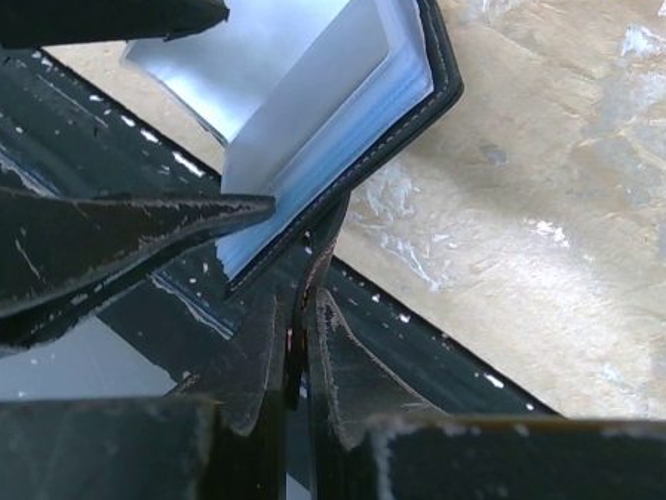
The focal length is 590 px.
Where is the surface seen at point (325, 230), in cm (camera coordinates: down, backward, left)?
(-0.5, -15.9, 0.2)

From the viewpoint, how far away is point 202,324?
27.9 centimetres

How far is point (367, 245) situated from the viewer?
238 millimetres

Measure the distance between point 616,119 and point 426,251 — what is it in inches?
3.14

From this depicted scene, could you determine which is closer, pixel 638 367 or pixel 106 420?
pixel 106 420

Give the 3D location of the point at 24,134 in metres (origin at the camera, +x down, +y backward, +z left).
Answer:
(-0.059, -0.289, 0.159)

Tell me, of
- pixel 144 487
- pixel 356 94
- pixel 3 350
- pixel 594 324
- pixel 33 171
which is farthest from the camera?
pixel 33 171

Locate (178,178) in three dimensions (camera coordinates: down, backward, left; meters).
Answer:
(-0.032, -0.261, 0.070)

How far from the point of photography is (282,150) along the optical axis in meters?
0.183

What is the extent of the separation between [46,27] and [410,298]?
16.1 cm

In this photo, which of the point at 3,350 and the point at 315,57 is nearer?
the point at 3,350

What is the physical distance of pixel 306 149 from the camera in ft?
0.553

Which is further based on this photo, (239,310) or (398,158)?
(239,310)

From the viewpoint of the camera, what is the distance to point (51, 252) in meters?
0.097

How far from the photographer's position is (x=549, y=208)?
205 mm

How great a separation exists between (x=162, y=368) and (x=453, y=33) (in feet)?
0.704

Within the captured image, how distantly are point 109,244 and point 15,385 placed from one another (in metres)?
0.303

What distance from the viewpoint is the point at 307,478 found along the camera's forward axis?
285mm

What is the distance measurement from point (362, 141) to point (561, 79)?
0.079m

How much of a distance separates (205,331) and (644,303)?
18.6cm

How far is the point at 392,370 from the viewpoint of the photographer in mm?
250

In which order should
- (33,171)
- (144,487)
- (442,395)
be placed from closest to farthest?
(144,487) < (442,395) < (33,171)

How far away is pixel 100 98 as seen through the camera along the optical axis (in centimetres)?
26.4
